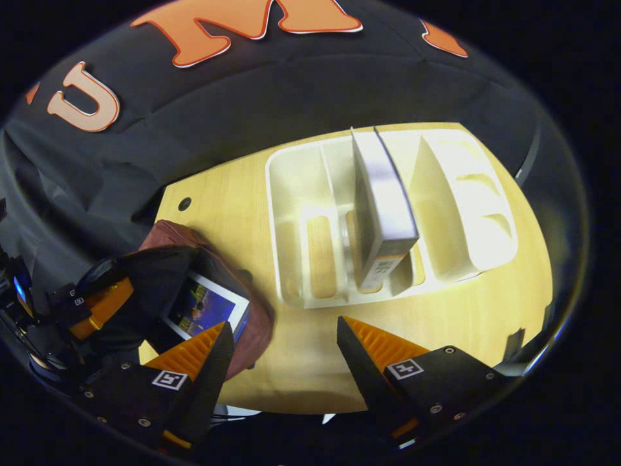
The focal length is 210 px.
Question: Work out which of the counter at [240, 194] and the point at [295, 348] is closer to the camera.
Answer: The point at [295, 348].

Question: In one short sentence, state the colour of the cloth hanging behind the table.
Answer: The cloth behind the table is black.

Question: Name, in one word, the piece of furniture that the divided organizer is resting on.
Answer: Table

Question: What's the z-distance of the spot at [305, 188] from the camera?
Answer: 0.367 metres.

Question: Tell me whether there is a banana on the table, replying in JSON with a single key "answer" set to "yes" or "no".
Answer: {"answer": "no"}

